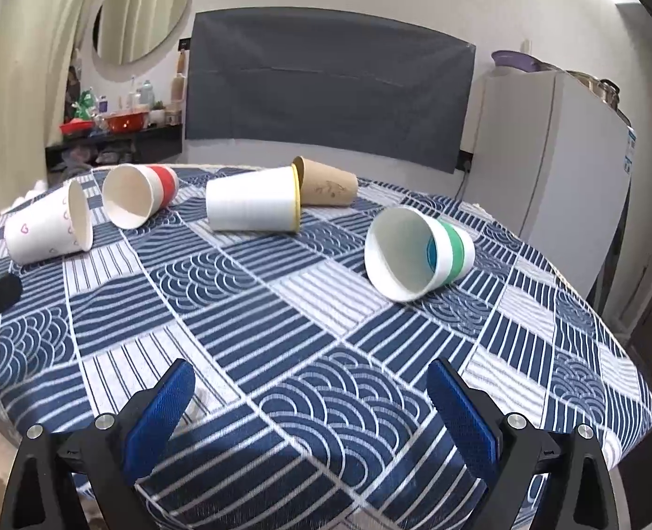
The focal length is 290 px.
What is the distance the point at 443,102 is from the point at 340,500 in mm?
1249

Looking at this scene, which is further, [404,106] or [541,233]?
[404,106]

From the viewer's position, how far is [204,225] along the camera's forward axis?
297 mm

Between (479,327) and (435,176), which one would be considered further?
(435,176)

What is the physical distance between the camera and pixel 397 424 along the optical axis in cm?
12.9

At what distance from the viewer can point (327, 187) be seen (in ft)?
1.227

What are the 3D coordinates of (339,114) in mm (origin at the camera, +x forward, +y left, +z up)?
(1011, -59, 583)

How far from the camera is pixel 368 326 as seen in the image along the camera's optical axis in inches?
7.70

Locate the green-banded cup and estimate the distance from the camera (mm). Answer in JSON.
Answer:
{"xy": [418, 254], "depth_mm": 279}

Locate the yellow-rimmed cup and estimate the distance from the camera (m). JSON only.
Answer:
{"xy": [254, 200], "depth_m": 0.264}

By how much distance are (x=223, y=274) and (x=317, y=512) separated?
0.605 feet

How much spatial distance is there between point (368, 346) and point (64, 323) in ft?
0.700

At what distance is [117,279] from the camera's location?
189mm

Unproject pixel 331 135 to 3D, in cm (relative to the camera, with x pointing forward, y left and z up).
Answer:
(105.6, -2.7, 50.9)

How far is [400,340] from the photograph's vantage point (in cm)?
18.8

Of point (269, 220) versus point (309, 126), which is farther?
point (309, 126)

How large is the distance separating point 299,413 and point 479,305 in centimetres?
19.9

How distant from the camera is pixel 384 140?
1.056 m

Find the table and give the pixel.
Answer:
(589, 390)

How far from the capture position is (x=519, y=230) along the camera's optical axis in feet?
2.439
